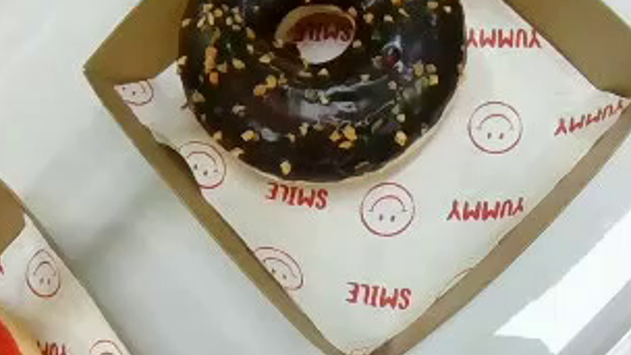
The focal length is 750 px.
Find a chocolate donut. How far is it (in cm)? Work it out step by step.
Position in the image: (333, 119)
Endpoints: (181, 44), (463, 44)
Span in the image = 463 - 181 = 282 px
Actual span ≈ 8.8 cm
Depth = focal length * actual span / span in the image = 750 * 8.8 / 282 = 23.4 cm
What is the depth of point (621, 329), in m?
0.211
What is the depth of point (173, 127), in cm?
24.4
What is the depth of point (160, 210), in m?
0.264
